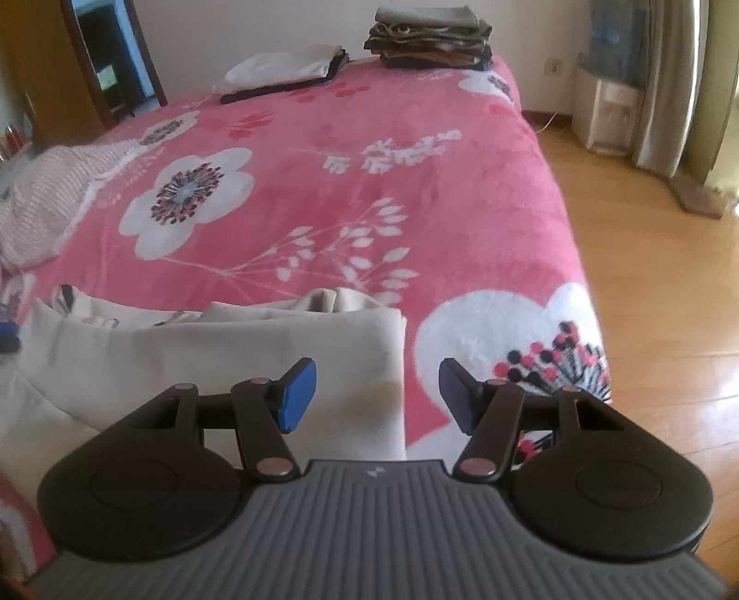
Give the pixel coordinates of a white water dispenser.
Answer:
[605,113]

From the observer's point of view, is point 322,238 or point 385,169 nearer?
point 322,238

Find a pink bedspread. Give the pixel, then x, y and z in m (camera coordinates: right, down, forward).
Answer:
[415, 194], at (0.041, -0.093, 0.333)

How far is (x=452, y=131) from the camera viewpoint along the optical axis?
408 millimetres

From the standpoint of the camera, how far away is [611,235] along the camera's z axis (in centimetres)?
95.1

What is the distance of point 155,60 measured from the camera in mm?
1448

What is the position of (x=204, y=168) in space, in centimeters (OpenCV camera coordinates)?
(-26.8, -18.8, 47.4)

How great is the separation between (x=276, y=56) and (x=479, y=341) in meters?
0.889

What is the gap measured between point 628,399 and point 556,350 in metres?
0.681

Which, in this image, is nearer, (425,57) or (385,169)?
(385,169)

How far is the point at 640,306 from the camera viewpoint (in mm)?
776

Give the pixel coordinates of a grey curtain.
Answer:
[669,83]

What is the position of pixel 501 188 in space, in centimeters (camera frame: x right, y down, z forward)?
(12.7, -10.1, 32.2)

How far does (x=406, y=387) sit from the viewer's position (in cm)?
21.0

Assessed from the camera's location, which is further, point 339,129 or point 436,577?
point 339,129

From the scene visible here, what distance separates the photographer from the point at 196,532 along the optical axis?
0.037 meters

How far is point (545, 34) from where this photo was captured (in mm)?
1099

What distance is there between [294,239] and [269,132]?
0.305 meters

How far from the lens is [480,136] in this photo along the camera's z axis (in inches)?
15.49

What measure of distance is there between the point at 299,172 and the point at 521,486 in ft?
1.351
